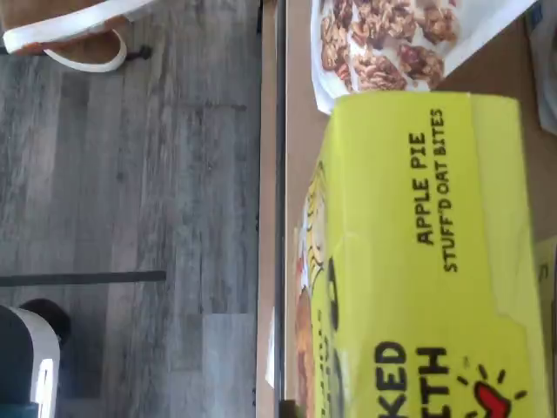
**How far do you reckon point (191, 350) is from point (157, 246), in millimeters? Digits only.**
207

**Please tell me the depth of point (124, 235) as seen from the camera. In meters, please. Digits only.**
1.009

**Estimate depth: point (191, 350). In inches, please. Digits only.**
37.9

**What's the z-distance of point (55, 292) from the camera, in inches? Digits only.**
38.2

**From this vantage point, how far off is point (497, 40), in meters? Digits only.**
0.321

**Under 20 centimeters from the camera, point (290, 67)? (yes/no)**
no

